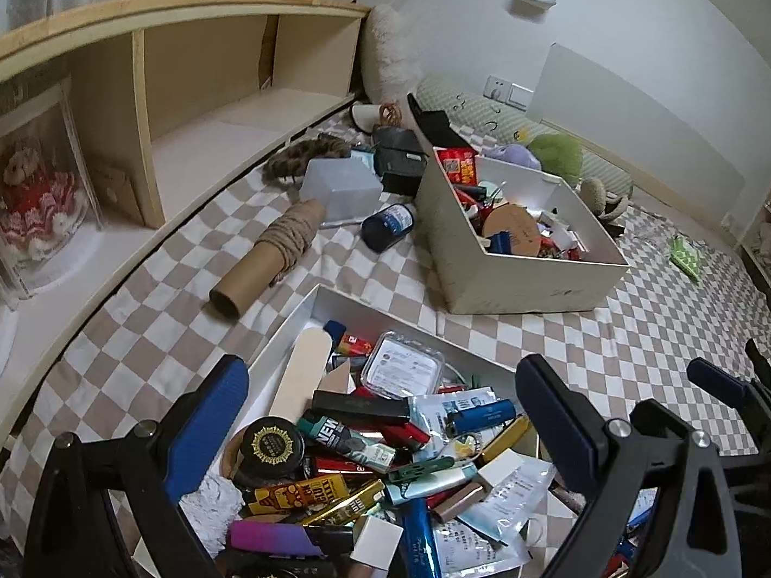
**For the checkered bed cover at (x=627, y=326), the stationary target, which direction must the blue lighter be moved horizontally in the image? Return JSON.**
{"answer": "right"}

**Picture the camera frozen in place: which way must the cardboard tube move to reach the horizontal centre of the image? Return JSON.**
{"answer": "right"}

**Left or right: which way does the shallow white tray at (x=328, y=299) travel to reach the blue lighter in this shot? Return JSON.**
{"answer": "right"}

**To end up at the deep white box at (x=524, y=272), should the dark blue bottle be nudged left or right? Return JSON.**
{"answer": "right"}

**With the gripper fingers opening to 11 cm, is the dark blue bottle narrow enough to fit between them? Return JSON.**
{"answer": true}

